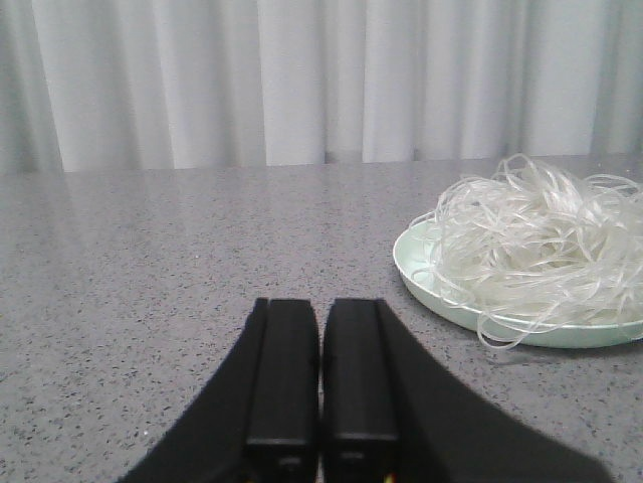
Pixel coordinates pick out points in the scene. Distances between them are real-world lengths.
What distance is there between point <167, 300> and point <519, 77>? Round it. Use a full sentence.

A straight line from point <167, 300> to point <519, 77> would be 59 cm long.

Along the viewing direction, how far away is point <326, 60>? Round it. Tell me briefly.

Point <326, 60> is at a depth of 69 cm.

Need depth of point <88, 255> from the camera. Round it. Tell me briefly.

Point <88, 255> sits 43 cm from the camera.

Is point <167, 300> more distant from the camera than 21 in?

No

